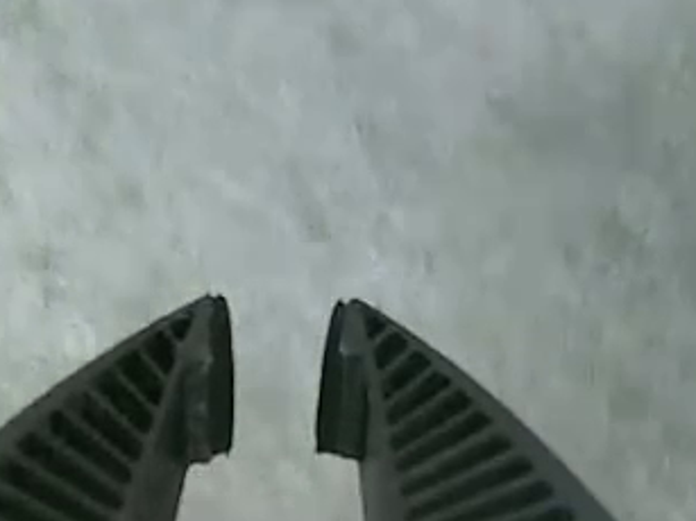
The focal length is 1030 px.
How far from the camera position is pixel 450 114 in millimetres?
262

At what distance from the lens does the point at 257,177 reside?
25.4 cm

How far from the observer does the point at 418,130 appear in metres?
0.26

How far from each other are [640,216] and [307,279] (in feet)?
0.30

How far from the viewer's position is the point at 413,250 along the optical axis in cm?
26.5

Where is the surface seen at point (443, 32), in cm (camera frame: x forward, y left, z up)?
(25.8, -2.4, 5.8)

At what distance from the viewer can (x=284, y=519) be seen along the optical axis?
0.881ft

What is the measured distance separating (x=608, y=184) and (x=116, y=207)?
127 millimetres

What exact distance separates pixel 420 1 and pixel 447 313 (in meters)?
0.08

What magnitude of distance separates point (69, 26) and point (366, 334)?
0.14 meters

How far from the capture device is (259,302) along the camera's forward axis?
0.848 ft

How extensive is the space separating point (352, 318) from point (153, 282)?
5.11 inches

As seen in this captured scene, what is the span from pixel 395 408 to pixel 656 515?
0.651 ft

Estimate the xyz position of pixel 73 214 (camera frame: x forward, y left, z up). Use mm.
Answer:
(246, 66, 11)

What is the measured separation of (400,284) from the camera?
0.872 ft

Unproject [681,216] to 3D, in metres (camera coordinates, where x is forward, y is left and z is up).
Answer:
(0.279, -0.088, 0.012)

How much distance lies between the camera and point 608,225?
27.6cm

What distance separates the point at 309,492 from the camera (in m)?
0.27
